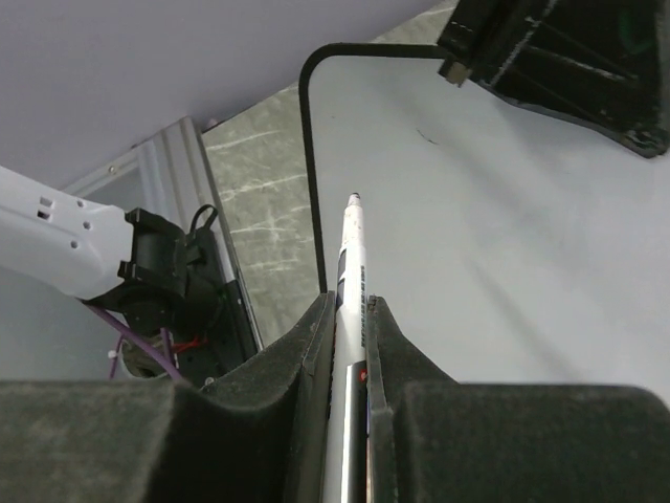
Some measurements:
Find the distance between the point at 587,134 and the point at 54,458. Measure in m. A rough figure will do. 0.21m
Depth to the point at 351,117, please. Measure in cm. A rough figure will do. 24cm
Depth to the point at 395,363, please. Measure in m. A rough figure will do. 0.09m
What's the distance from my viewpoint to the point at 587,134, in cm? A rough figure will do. 19cm
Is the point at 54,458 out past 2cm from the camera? Yes
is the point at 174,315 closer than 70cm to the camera Yes
